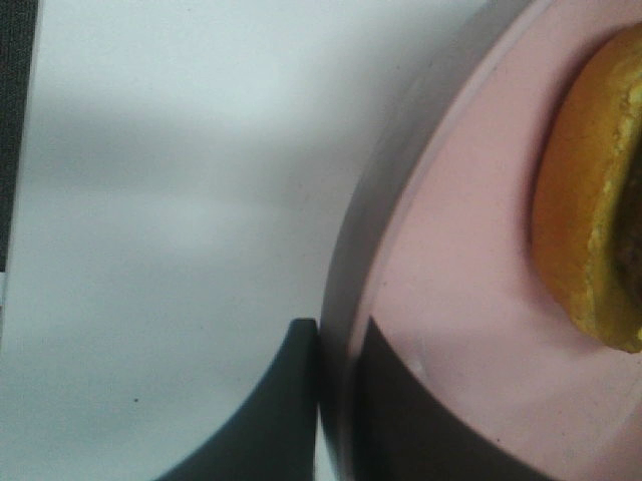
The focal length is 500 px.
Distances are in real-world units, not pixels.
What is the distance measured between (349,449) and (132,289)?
0.352 ft

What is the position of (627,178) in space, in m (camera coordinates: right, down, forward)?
(0.079, -0.011, 0.131)

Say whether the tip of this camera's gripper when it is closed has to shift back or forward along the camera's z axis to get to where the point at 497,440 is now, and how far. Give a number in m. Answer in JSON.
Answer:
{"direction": "forward", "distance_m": 0.033}

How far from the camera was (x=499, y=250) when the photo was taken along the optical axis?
14.3cm

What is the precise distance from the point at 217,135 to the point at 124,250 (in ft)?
0.160

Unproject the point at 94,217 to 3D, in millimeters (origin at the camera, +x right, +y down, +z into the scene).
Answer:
(-71, -1, 158)

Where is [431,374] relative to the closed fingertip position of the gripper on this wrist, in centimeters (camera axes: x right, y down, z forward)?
(3.0, 1.0, 1.6)

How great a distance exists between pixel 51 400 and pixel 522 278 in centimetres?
16.1

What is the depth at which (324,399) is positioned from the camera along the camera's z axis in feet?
0.322

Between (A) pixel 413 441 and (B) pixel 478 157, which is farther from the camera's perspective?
(B) pixel 478 157

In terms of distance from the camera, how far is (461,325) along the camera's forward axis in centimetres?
14.0

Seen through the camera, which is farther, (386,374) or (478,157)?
(478,157)

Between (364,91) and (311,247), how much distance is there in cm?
6.2

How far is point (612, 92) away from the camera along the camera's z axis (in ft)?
0.419

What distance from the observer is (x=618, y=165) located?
129mm

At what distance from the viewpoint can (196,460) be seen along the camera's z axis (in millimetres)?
65

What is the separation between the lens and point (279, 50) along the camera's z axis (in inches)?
6.47

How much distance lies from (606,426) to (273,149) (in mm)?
147

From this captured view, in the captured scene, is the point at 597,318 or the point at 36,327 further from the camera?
the point at 36,327

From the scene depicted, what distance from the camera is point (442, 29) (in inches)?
7.46

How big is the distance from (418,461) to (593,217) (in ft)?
0.318

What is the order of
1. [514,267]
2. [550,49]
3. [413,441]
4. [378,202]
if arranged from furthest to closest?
[514,267] → [550,49] → [378,202] → [413,441]

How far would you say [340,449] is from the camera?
94 millimetres

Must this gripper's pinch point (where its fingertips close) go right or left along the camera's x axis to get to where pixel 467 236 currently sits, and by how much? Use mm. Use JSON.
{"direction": "right", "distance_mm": 39}

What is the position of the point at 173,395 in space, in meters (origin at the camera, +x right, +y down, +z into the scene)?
(-0.058, 0.067, 0.196)

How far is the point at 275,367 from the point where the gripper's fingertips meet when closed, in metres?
0.031

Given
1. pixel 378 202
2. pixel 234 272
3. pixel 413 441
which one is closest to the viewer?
pixel 413 441
